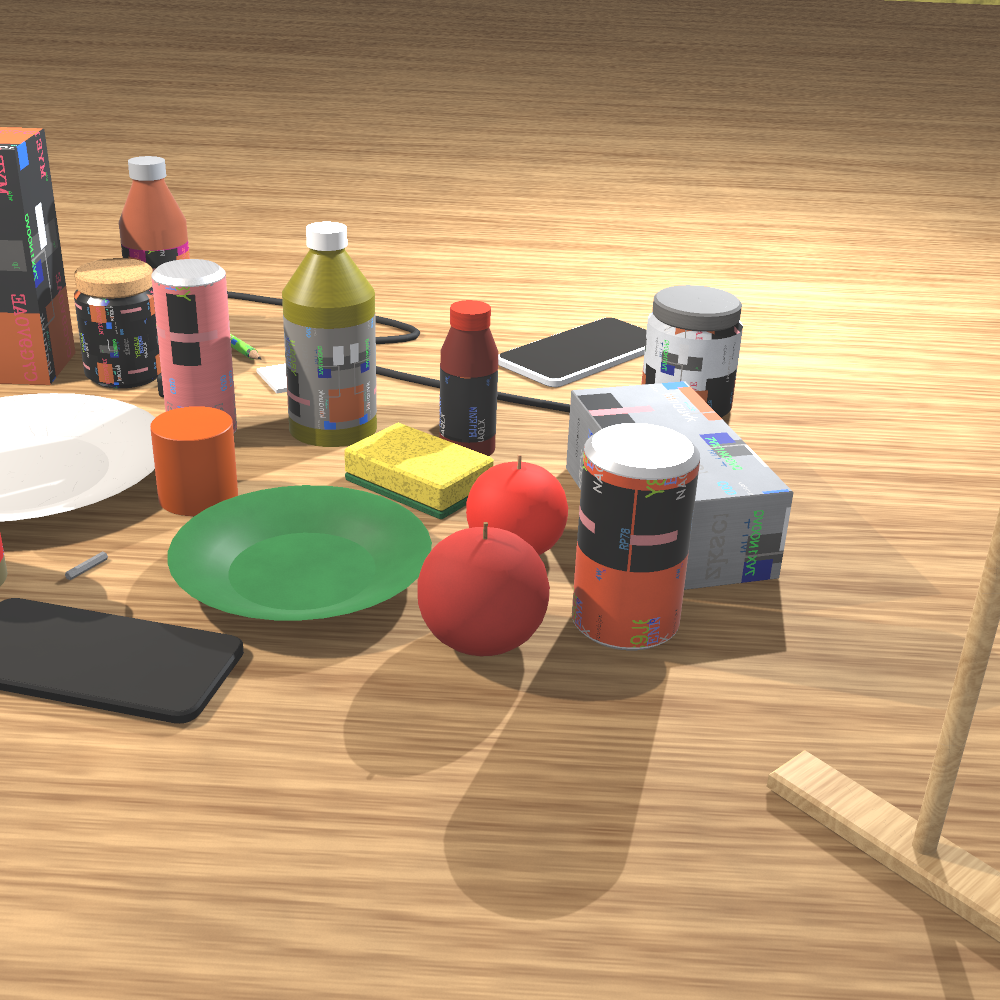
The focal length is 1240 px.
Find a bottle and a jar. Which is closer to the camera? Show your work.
Bottle: at (469, 379), depth ≈ 91.8 cm
Jar: at (117, 322), depth ≈ 101.1 cm
Depths: 91.8 < 101.1
Closer to the camera: bottle
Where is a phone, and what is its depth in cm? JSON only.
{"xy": [112, 660], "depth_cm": 70.0}
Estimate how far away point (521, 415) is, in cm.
102.5
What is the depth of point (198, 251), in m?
1.373
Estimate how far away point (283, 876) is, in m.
0.574
